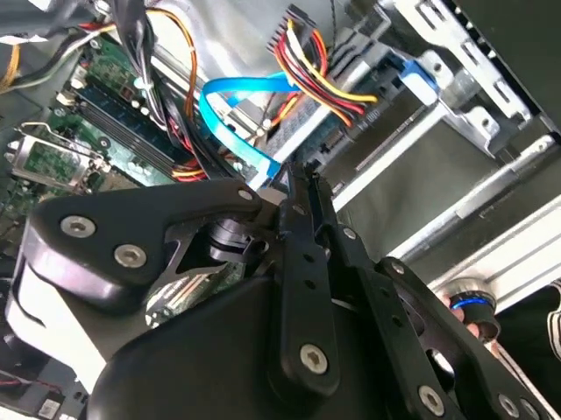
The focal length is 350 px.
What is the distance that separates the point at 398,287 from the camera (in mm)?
111

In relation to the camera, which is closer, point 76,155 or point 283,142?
point 283,142

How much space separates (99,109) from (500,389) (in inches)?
12.14

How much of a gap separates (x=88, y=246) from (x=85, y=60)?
10.79 inches

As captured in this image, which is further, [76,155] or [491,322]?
[491,322]

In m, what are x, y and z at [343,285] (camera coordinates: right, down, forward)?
(0.019, 0.023, 0.103)

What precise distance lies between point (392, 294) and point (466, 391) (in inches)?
1.11

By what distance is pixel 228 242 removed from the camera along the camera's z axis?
0.355ft

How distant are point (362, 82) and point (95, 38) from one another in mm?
226

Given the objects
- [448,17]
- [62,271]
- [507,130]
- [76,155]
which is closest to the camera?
[62,271]

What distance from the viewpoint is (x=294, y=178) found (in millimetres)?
143

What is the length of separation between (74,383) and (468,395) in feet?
1.140

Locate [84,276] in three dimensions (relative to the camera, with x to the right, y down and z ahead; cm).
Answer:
(-3.6, 1.2, 6.3)

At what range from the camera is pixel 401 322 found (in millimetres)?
85

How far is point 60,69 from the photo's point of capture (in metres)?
0.288

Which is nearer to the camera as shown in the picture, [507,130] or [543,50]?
[543,50]

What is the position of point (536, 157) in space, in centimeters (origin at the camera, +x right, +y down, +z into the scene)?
(11.6, -2.3, 15.5)

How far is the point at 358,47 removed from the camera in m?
0.196

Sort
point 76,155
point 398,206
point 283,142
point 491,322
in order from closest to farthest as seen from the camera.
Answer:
point 283,142, point 398,206, point 76,155, point 491,322

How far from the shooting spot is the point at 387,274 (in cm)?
11.3

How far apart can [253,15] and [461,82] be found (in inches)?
7.28

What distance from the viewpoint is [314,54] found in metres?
0.202

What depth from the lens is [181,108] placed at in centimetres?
25.0
